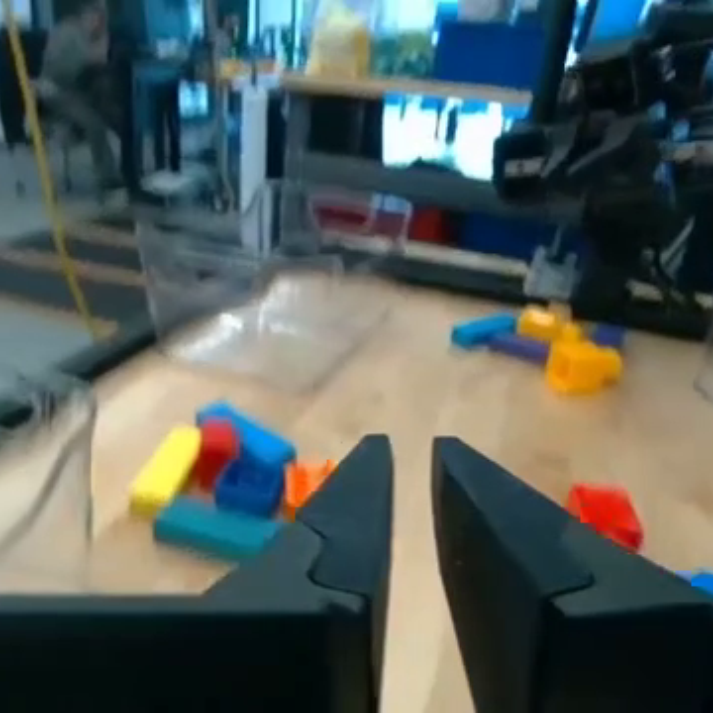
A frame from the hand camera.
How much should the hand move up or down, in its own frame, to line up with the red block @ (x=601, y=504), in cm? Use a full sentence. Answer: The TCP, moving up or down in gripper coordinates to center on the red block @ (x=601, y=504), needs to go 13.2 cm down.
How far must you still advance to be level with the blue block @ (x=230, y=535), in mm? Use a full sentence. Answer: Projected onto the approach axis, the distance from the fingertips to the blue block @ (x=230, y=535) comes to 180 mm.
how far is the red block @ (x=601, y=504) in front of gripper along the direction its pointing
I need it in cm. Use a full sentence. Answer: The forward offset of the red block @ (x=601, y=504) from the gripper's fingertips along the gripper's pointing direction is 19.9 cm.
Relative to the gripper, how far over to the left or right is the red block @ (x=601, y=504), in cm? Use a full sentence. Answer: Centering the tool tip on the red block @ (x=601, y=504) calls for a sideways translation of 12.4 cm right.
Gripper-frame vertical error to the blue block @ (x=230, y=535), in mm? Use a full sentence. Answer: The up/down offset of the blue block @ (x=230, y=535) from the tool axis, in the gripper's frame, is 139 mm down.
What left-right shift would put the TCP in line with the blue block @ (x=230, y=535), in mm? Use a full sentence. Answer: Centering the tool tip on the blue block @ (x=230, y=535) calls for a sideways translation of 70 mm left.
